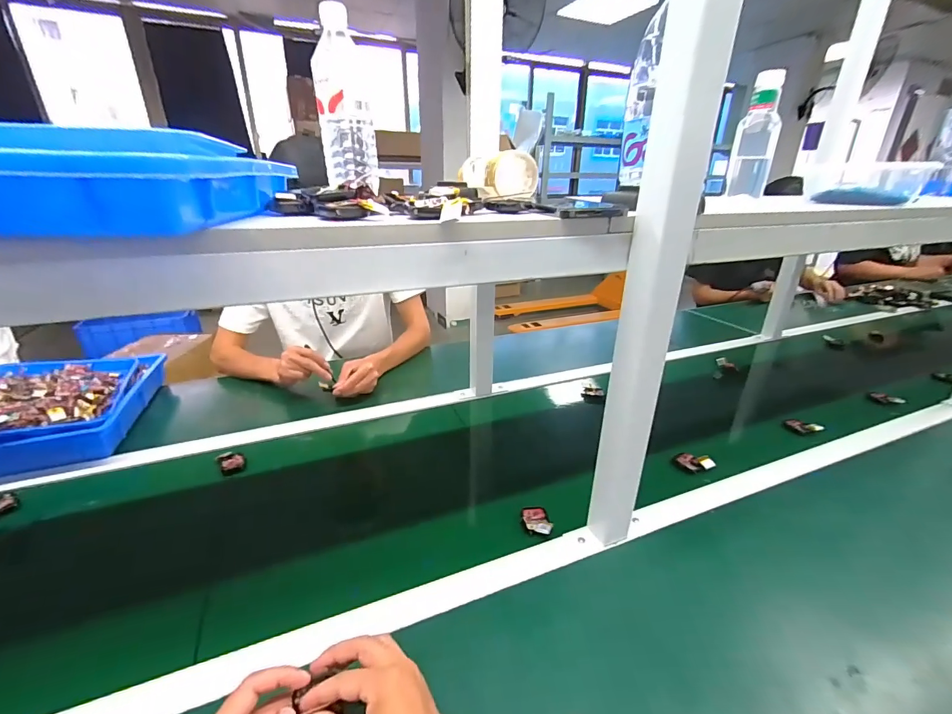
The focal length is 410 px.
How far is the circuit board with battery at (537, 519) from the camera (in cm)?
58.6
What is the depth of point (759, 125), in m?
0.703
